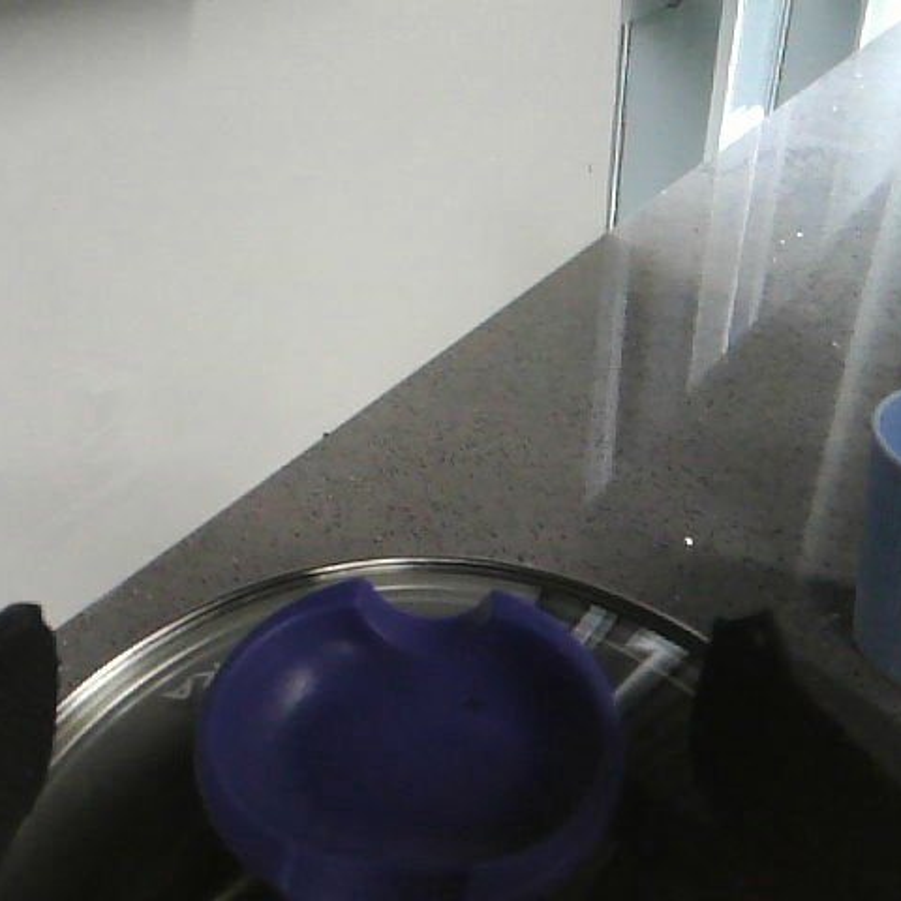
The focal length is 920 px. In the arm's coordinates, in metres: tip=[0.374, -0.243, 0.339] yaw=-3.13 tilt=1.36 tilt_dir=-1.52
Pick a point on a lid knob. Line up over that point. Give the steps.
Lid knob: at (410, 742)
Going straight down, the gripper lands at: (401, 822)
Gap right in the image ≈ 0.002 m
Gap up in the image ≈ 0.013 m
Image right, in the arm's axes = (cos(yaw), sin(yaw)) = (cos(-3.13), sin(-3.13)) = (-1.000, -0.012)
Image up, in the arm's axes = (-sin(yaw), cos(yaw)) = (0.012, -1.000)
Move = gap right · image right + gap up · image up = 0.002 · (-1.000, -0.012) + 0.013 · (0.012, -1.000) = (-0.002, -0.013) m
Goal = tip + move = (0.374, -0.243) + (-0.002, -0.013) = (0.372, -0.256) m
Distance to move = √((-0.002)² + (-0.013)²) = 0.013 m
Lined up before the move (within 0.02 m)? 0.013 < 0.02, so yes
